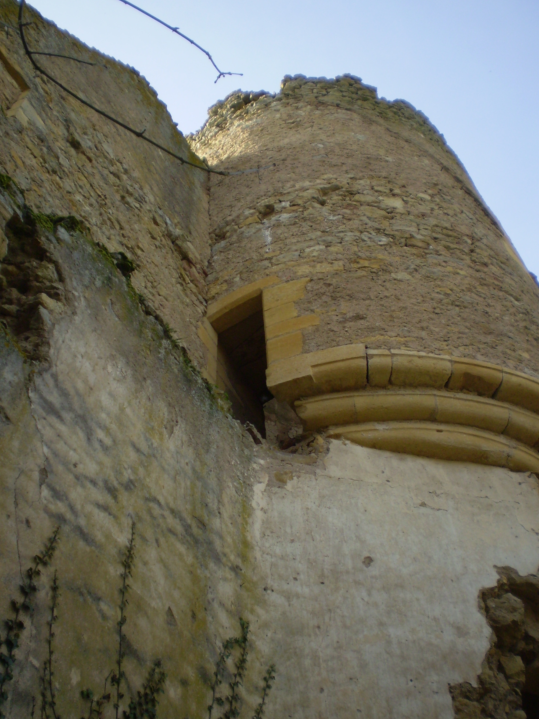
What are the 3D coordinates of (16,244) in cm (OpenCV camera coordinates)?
(-86, -39, 219)

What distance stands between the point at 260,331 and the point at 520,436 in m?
2.15

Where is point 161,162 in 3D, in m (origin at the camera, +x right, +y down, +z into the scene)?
(-0.91, -1.66, 5.44)

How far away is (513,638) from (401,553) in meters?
0.59

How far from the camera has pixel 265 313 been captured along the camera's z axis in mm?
4484

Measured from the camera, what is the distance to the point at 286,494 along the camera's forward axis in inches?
126

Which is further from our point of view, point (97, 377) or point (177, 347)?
point (177, 347)

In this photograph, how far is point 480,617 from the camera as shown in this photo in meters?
2.84

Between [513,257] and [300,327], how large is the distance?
103 inches

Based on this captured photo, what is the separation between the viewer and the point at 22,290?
2.15 m

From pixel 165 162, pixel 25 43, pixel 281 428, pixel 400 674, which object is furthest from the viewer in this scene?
pixel 165 162

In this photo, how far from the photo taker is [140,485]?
2.30 meters

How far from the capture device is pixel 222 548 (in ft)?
8.75

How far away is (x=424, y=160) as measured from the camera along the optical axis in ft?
20.6

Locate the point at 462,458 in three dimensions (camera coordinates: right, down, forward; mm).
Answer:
(1094, 561, 3643)

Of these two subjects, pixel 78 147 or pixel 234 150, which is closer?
pixel 78 147

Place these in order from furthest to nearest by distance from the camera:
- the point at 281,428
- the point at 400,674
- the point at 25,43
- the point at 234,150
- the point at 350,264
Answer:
the point at 234,150 > the point at 350,264 > the point at 281,428 > the point at 400,674 > the point at 25,43

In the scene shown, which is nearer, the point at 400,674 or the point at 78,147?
the point at 400,674

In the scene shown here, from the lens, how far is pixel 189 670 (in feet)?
6.93

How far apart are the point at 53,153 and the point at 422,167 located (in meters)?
3.70

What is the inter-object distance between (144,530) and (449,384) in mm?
2242

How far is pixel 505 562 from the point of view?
311 cm

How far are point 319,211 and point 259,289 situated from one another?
948mm
